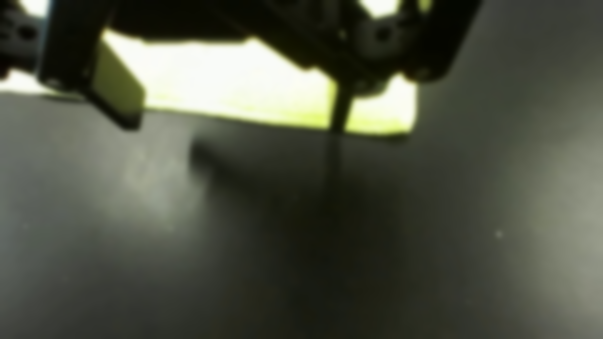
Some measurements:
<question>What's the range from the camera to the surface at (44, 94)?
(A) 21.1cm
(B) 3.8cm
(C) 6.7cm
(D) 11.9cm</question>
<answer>(A)</answer>
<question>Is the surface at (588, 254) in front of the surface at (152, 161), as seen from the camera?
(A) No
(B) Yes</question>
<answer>(B)</answer>
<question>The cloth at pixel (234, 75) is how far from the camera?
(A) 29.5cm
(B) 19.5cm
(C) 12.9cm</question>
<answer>(B)</answer>
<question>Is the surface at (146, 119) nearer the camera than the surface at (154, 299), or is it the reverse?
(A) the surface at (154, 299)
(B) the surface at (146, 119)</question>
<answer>(A)</answer>
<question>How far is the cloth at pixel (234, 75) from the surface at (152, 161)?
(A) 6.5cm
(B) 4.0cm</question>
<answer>(A)</answer>
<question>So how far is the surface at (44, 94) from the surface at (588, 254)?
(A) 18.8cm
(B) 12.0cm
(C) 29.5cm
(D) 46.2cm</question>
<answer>(C)</answer>
